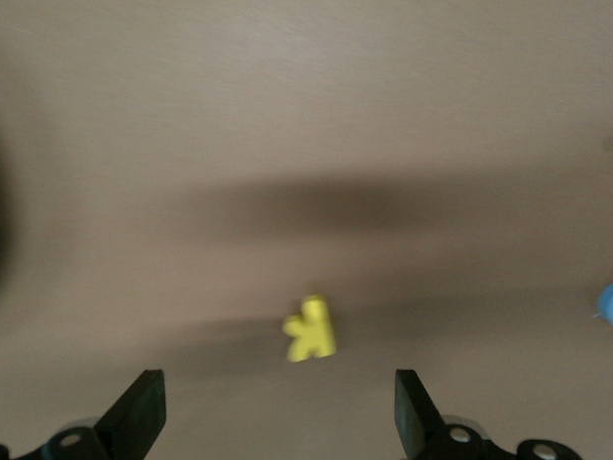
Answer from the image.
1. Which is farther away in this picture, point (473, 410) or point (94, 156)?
Point (473, 410).
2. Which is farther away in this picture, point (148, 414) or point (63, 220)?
Point (63, 220).
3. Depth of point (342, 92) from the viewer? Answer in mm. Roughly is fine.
179 millimeters.
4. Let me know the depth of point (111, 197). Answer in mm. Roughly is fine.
193 millimeters.
